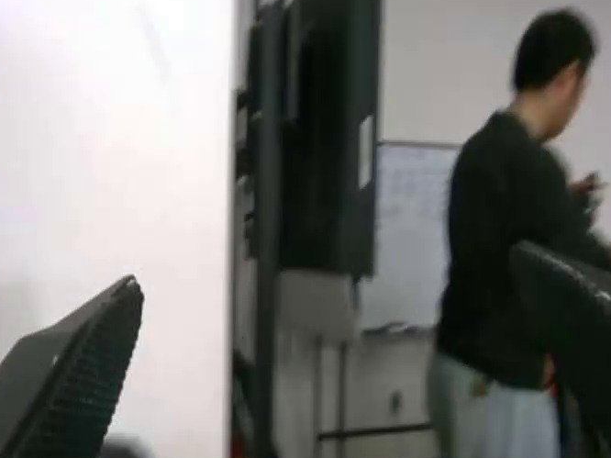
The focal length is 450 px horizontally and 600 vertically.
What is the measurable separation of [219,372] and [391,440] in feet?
7.929

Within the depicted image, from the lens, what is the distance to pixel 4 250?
23.28 inches

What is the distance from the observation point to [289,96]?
832 millimetres

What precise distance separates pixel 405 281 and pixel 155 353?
2232 mm

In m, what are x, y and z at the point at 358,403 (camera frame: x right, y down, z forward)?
(0.328, 0.821, 2.806)

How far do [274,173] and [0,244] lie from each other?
0.445 m

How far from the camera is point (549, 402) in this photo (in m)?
1.259

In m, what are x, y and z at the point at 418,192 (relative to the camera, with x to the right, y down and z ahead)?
(0.682, -0.166, 2.732)

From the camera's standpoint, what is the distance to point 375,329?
8.866 feet

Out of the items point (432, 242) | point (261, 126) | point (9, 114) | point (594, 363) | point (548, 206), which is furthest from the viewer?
point (432, 242)

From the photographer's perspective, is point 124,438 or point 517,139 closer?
point 124,438

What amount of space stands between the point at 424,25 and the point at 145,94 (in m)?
2.495

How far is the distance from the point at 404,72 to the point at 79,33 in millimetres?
2387

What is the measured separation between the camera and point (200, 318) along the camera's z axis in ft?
2.220

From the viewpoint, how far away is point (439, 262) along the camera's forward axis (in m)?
2.779

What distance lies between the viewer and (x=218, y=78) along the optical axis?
0.683 metres

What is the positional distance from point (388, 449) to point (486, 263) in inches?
73.19

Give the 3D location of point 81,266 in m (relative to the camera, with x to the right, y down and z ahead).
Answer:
(-0.322, 0.040, 0.622)

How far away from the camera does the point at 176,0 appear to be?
66.3cm

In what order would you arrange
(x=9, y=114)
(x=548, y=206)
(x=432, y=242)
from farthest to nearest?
(x=432, y=242)
(x=548, y=206)
(x=9, y=114)

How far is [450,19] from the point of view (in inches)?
112.05

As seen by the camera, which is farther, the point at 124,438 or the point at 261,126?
the point at 261,126

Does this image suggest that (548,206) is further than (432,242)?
No
